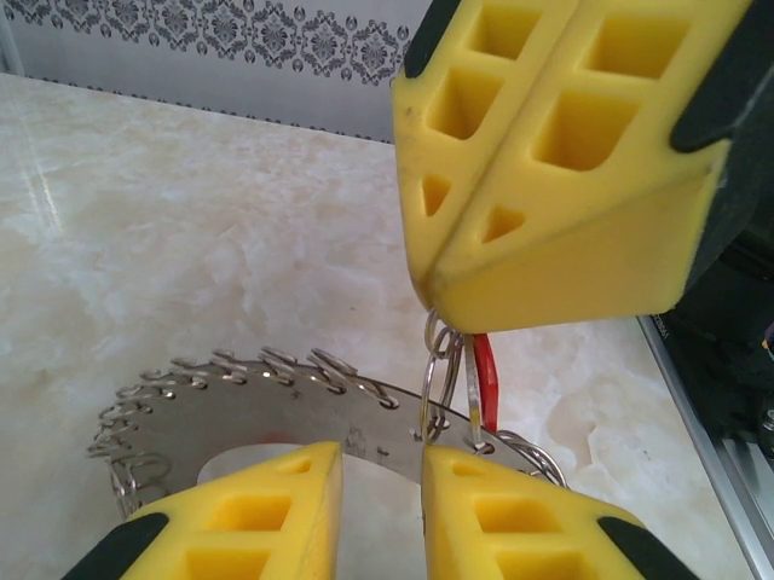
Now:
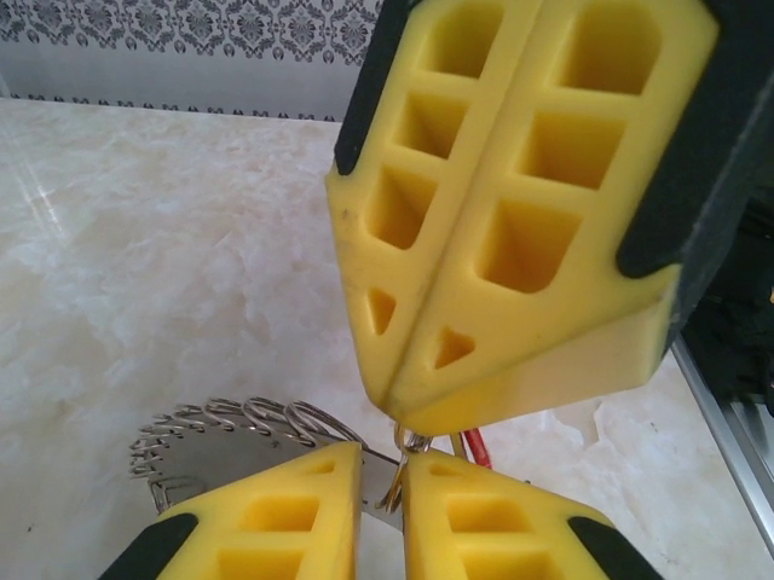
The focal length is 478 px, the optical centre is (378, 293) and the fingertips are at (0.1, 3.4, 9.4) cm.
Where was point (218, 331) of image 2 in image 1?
[213, 319]
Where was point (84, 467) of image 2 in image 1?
[58, 438]
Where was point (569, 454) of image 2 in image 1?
[562, 474]
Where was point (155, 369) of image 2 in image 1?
[145, 348]
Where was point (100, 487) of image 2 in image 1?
[73, 461]
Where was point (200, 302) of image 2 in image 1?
[197, 289]
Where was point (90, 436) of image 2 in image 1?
[69, 408]
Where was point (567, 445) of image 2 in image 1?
[560, 465]
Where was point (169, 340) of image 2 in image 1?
[163, 322]
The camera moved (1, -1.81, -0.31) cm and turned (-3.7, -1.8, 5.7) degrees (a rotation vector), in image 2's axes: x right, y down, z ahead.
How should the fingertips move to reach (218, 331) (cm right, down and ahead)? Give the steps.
In image 1: (213, 319)
Lens distortion: small
Corrected for the turn = (213, 319) rotated by (3.7, 1.8, -5.7) degrees = (232, 303)
Shift in y = 303 − 331 = -28 px
Pixels from centre = 303 − 293 = 10 px
Depth = (focal length × move down − pixels from centre × move ahead) ÷ shift = (478 × (-1.81) − 10 × (-0.31)) ÷ (-28) = (-865.18 − (-3.1)) ÷ (-28) = -862.08 ÷ (-28) = 30.8 cm
Right of the camera = (x − centre x) × depth ÷ focal length = (218 − 378) × 30.8 ÷ 478 = -10.3 cm
Down from the camera = (y − centre y) × depth ÷ focal length = (331 − 293) × 30.8 ÷ 478 = 2.4 cm
From the fingertips = (right, down, depth) − fingertips = (-10.3, 2.4, 30.8) − (0.1, 3.4, 9.4) = (-10.4, -1.0, 21.4) cm
Between the fingers? no
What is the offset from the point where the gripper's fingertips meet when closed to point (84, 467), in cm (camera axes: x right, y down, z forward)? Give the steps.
In image 1: (58, 438)
Lens distortion: small
Corrected for the turn = (58, 438) rotated by (3.7, 1.8, -5.7) degrees = (99, 431)
Shift in y = 431 − 467 = -36 px
Pixels from centre = 431 − 293 = 138 px
Depth = (focal length × move down − pixels from centre × move ahead) ÷ shift = (478 × (-1.81) − 138 × (-0.31)) ÷ (-36) = (-865.18 − (-42.78)) ÷ (-36) = -822.4 ÷ (-36) = 22.8 cm
Right of the camera ≈ -14.3 cm
Down from the camera ≈ 8.4 cm
From the fingertips = (right, down, depth) − fingertips = (-14.3, 8.4, 22.8) − (0.1, 3.4, 9.4) = (-14.4, 5.0, 13.4) cm
Between the fingers? no
